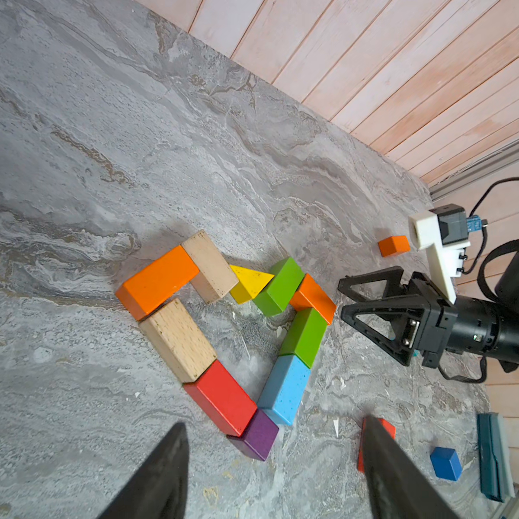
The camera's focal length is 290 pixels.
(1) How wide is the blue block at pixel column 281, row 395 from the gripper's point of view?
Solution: 3.8 centimeters
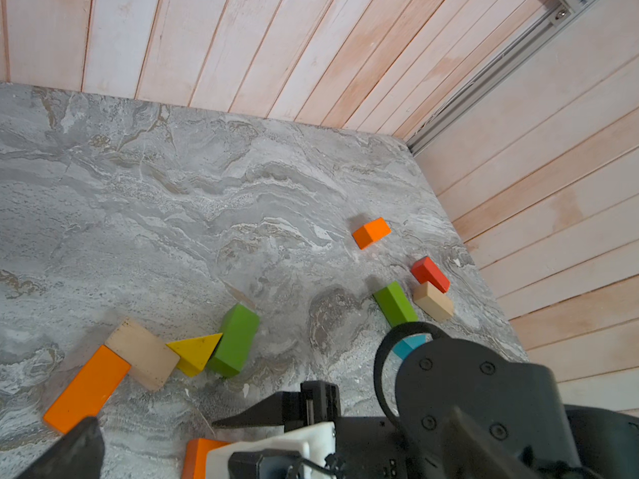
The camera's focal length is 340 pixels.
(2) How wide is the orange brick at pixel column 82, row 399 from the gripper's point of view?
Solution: 2.9 centimeters
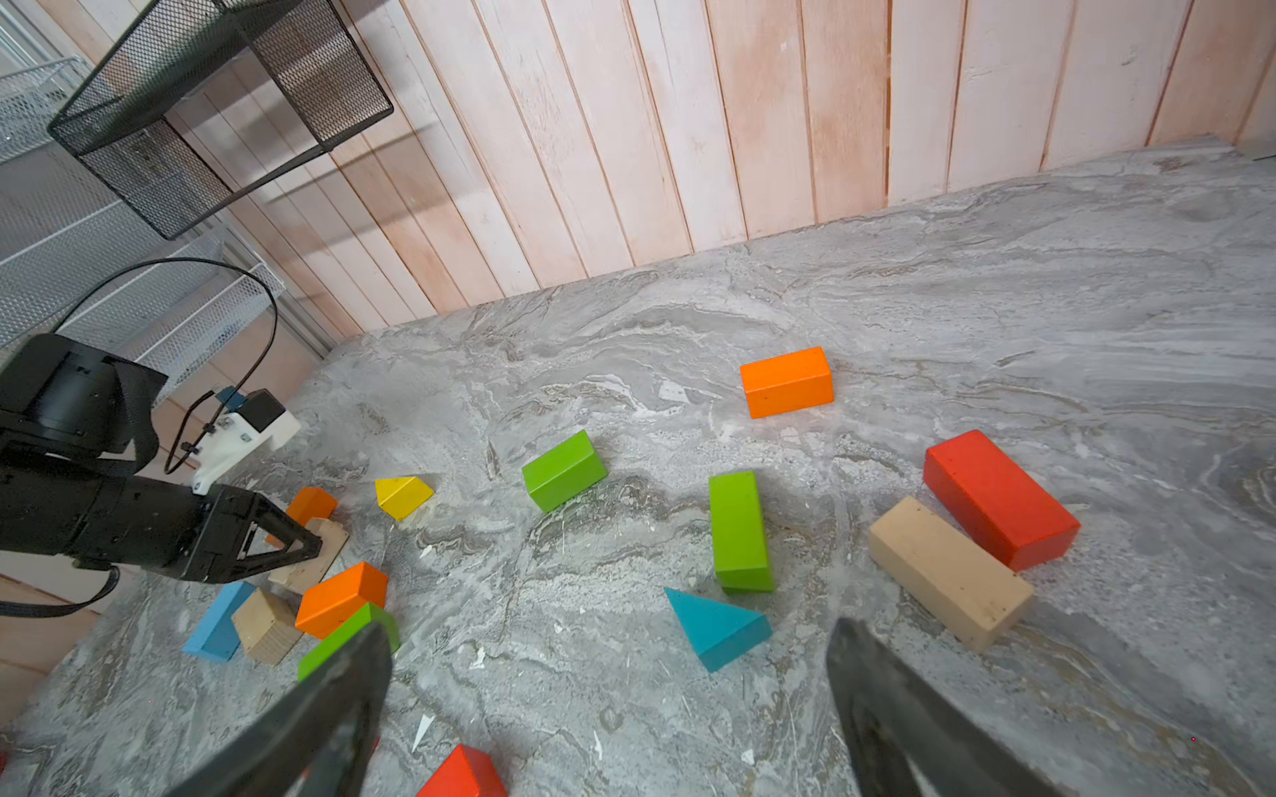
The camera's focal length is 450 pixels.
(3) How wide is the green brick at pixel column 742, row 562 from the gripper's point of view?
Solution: 3.0 centimeters
